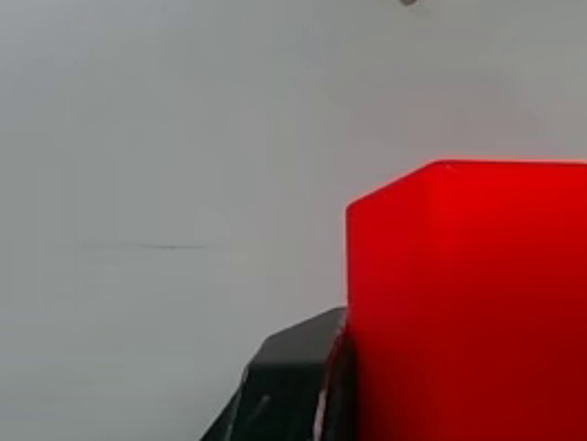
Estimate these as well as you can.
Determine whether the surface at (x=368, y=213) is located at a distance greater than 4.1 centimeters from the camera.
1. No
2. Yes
2.

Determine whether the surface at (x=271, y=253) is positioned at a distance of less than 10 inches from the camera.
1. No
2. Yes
2.

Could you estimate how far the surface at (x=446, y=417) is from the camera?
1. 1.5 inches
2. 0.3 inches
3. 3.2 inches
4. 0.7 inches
3.

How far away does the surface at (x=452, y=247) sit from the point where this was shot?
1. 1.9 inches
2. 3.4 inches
2.

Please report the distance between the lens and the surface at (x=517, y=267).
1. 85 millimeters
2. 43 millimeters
1.

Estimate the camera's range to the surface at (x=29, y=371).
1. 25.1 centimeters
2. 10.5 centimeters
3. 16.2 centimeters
2.

